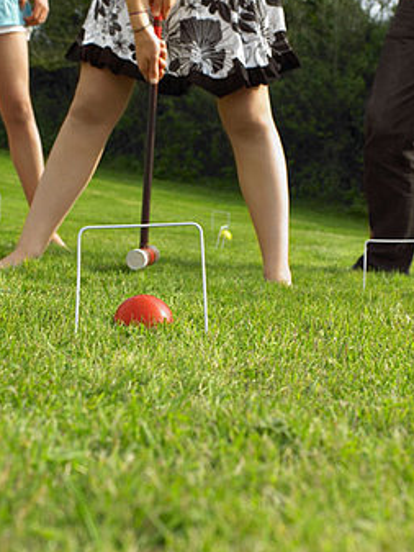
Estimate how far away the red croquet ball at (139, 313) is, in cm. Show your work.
Opposite edges: (113, 316), (172, 316)
Real size ~ 16.9 cm
Size in the image = 172 - 113 = 59 px
Focal length ~ 820 px
Depth = focal length * real size / size in the image = 820 * 16.9 / 59 = 234.9 cm
